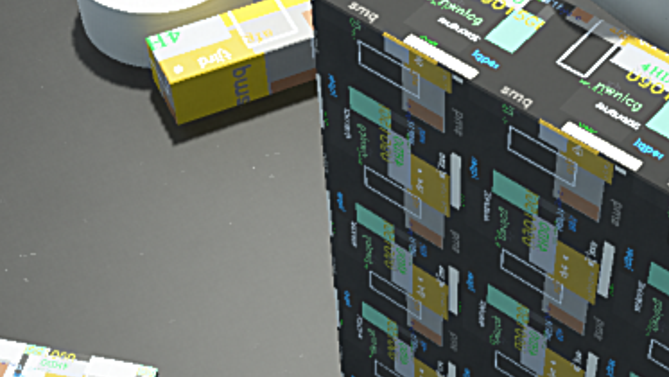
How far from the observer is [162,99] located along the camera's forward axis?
0.98 meters

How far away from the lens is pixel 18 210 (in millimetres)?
930

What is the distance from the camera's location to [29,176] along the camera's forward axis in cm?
94.7

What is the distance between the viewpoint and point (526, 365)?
65.0cm

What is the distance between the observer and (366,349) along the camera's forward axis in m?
0.74

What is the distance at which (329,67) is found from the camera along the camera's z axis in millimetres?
609

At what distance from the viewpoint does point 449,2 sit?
0.58 meters

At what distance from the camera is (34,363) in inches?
32.16
